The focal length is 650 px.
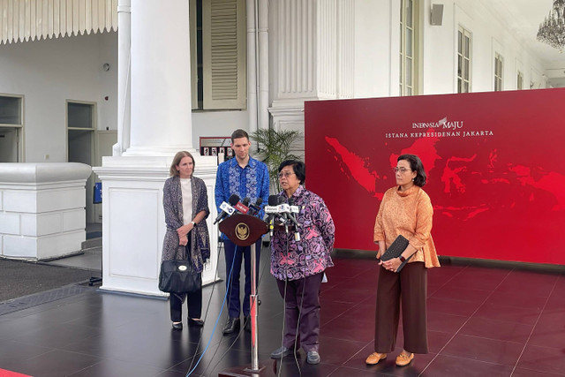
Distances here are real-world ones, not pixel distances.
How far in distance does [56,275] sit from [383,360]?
4542mm

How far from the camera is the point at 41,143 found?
1171 centimetres

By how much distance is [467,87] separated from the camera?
52.3 ft

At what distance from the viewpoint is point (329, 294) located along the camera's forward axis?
6312 millimetres

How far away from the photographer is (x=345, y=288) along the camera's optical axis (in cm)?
659

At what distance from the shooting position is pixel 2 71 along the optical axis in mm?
11234

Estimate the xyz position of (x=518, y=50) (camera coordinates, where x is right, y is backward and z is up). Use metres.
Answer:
(8.21, -22.69, 4.79)

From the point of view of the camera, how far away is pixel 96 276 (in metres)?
7.14

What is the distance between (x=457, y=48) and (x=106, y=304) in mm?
11209

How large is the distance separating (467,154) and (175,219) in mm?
3998

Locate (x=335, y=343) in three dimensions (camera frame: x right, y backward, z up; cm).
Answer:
(38, -475, -113)

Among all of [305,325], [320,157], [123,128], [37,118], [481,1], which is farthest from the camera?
[481,1]

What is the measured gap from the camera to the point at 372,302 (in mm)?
5996

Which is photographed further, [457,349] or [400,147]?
[400,147]

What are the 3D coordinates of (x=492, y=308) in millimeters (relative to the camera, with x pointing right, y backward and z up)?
(1855, -5770, -1062)

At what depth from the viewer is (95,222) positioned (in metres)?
12.6

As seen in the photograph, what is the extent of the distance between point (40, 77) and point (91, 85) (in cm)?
110

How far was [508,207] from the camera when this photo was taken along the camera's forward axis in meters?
7.51

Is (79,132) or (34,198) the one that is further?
(79,132)

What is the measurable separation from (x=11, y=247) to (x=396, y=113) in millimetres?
5298

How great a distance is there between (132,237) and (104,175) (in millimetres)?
700

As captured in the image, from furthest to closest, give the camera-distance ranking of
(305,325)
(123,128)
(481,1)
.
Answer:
(481,1) > (123,128) > (305,325)

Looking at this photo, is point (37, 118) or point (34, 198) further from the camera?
point (37, 118)
